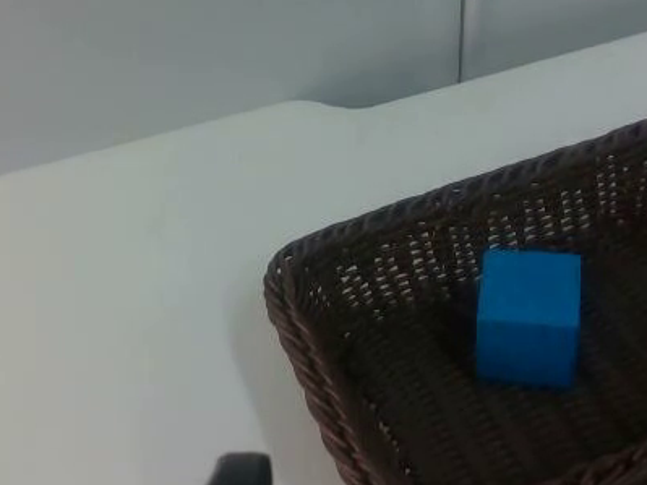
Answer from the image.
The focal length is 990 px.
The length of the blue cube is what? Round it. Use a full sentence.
The estimate for the length of the blue cube is 7 centimetres.
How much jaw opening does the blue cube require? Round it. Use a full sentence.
To fit around the blue cube, the fingers should spread 5 centimetres.
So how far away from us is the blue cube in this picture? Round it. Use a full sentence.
The camera is separated from the blue cube by 49 centimetres.
